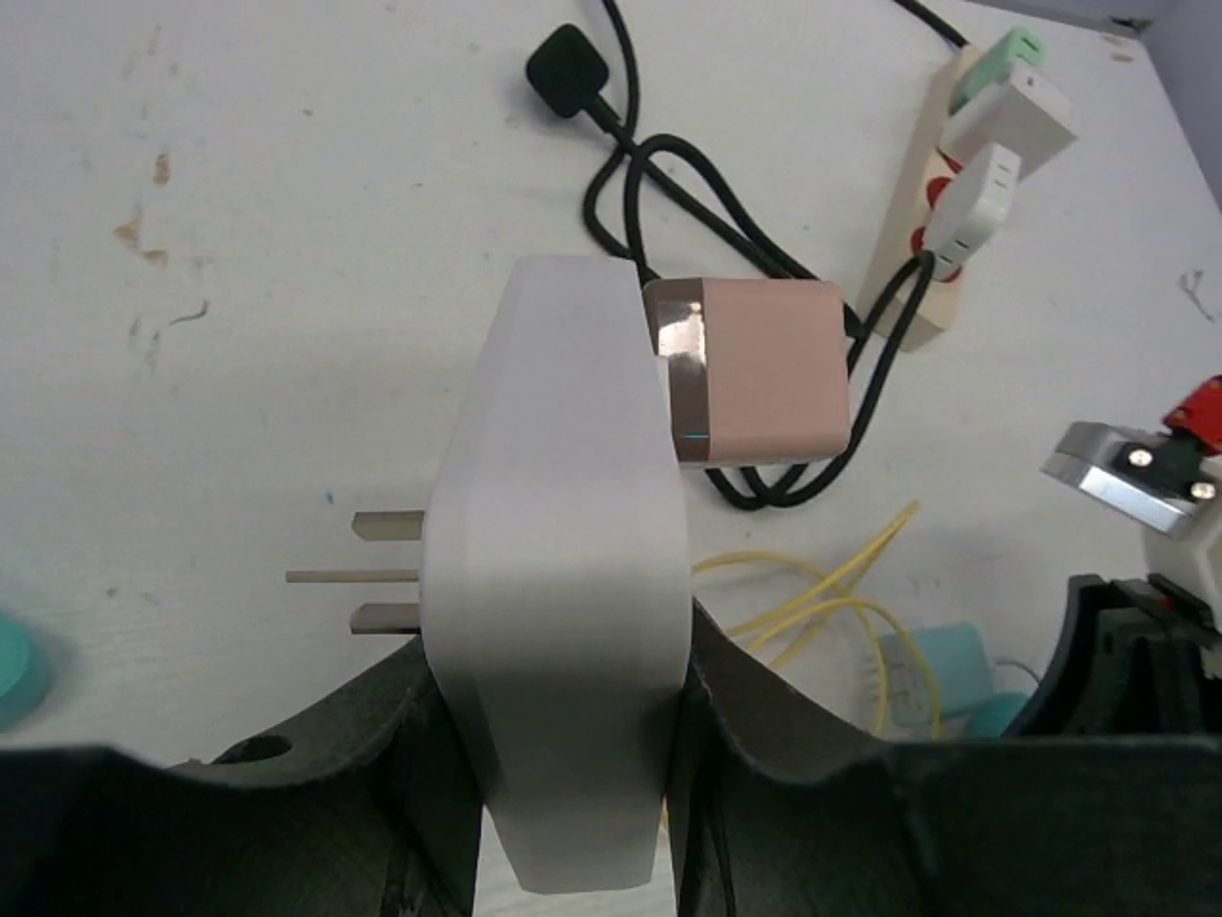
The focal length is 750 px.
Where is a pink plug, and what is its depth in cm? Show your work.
Position in the image: (766, 367)
Edge pixels: (745, 280), (750, 467)
Span in the image = sqrt((750 - 745)^2 + (467 - 280)^2) = 187 px
True span ≈ 4.1 cm
Depth = focal length * true span / span in the image = 750 * 4.1 / 187 = 16.4 cm
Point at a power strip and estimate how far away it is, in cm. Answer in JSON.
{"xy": [917, 169], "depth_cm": 46.3}
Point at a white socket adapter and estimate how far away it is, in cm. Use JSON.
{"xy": [564, 499], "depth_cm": 8.6}
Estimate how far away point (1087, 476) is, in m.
0.238
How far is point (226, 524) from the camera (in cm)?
27.3
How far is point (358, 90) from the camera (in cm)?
34.9
